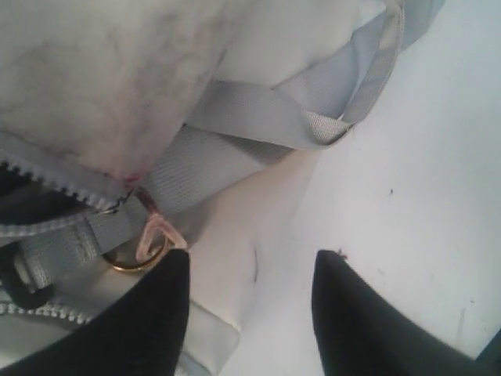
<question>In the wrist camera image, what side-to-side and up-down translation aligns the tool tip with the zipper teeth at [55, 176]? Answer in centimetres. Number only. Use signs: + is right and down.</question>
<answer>(-6.1, -2.8)</answer>
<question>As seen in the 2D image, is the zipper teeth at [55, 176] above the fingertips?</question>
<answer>yes</answer>
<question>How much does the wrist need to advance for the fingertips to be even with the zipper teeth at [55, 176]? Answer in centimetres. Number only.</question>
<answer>1.1</answer>
